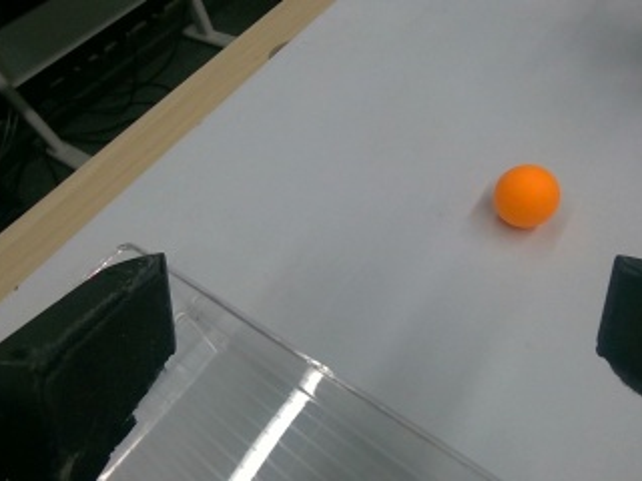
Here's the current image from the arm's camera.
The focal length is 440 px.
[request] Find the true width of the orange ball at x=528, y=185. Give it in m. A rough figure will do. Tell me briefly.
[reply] The real width of the orange ball at x=528, y=185 is roughly 0.04 meters.
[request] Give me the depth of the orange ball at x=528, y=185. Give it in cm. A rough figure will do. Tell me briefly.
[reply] The depth of the orange ball at x=528, y=185 is 27 centimeters.
